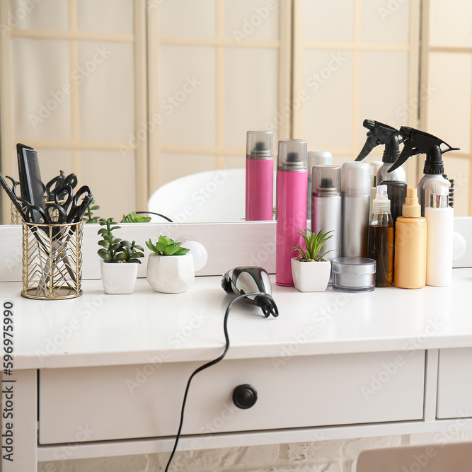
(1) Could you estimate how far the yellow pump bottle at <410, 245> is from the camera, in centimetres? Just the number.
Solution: 152.0
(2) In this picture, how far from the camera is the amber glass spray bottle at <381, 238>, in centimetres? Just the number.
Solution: 152.8
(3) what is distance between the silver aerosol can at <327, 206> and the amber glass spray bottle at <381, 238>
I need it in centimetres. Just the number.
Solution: 10.2
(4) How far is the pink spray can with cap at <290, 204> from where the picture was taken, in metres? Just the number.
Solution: 1.527
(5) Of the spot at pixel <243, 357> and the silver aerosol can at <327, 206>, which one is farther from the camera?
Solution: silver aerosol can at <327, 206>
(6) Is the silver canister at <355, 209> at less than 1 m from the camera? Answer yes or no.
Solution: no
